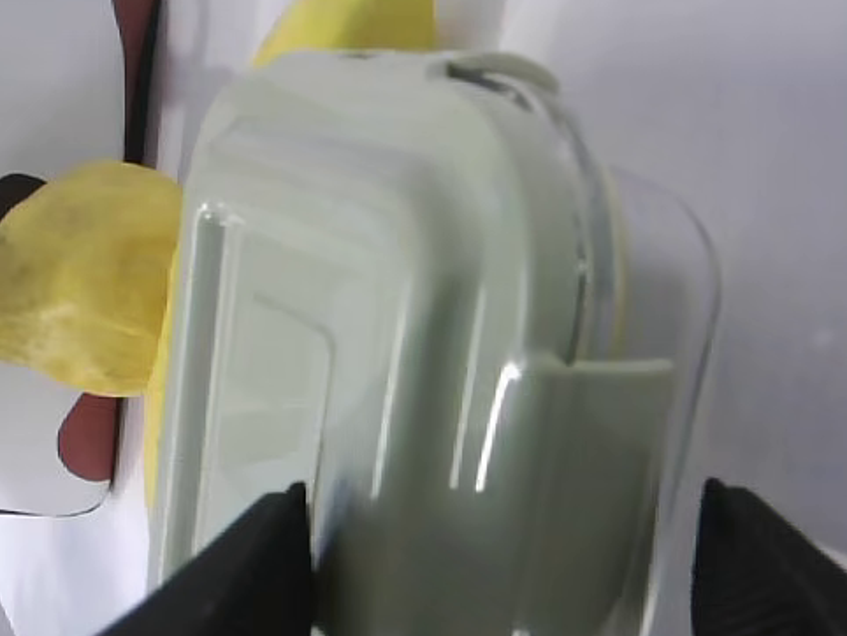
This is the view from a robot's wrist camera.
### What do the fingertips have to move, sideways, up/down and forward/back, to reach the lunch box at (419, 327) in cm? No need to be exact. Answer 'None' if you can't see it.
left 1 centimeter, then up 4 centimeters, then back 2 centimeters

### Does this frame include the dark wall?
no

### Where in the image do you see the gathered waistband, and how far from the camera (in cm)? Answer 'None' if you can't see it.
None

